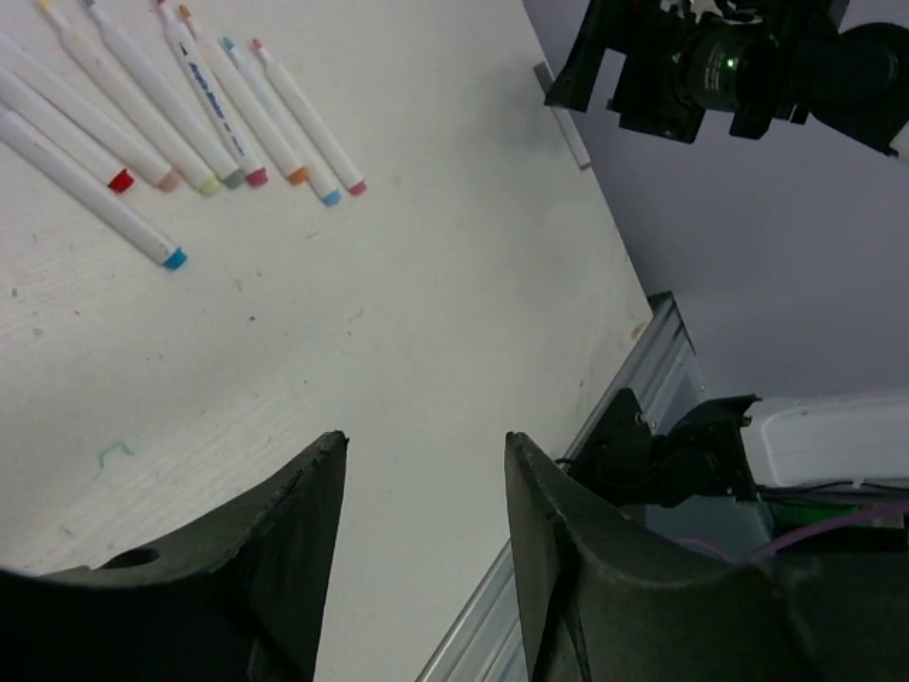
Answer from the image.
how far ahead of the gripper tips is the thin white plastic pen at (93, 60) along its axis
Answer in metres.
That'd be 0.205 metres.

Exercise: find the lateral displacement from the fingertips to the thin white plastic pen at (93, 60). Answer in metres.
Probably 0.173 metres left.

